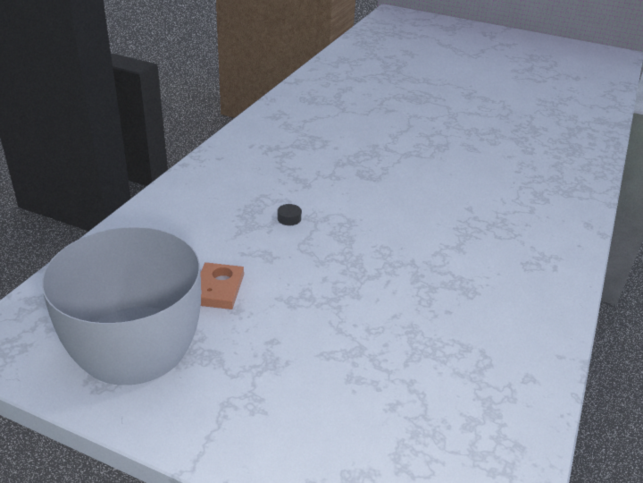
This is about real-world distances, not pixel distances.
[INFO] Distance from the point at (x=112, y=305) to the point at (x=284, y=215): 25.2 centimetres
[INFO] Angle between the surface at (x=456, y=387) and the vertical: 90°
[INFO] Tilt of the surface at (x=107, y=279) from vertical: 12°
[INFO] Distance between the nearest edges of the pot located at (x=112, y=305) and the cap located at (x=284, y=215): 20.0 centimetres
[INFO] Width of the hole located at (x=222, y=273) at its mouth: 2.3 centimetres
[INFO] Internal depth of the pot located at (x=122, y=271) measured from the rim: 9.4 centimetres
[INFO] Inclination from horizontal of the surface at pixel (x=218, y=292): 0°
